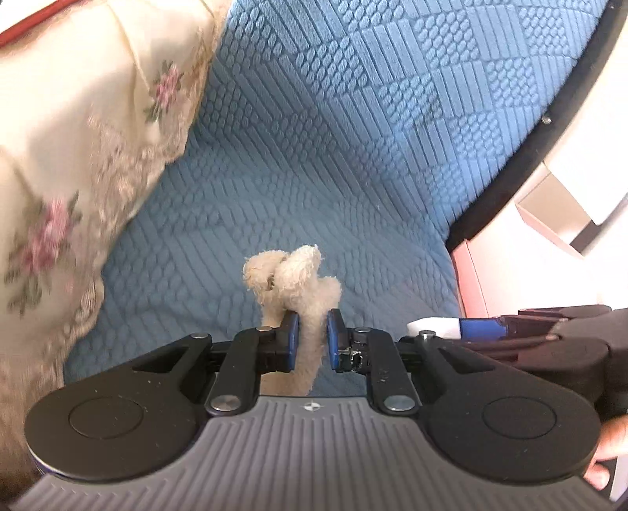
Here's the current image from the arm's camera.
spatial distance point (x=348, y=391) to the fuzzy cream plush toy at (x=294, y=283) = 11.8 cm
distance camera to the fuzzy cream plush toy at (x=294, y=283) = 12.8 cm
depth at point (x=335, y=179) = 33.7 cm
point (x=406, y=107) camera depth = 27.6 cm
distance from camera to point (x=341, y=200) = 32.1 cm
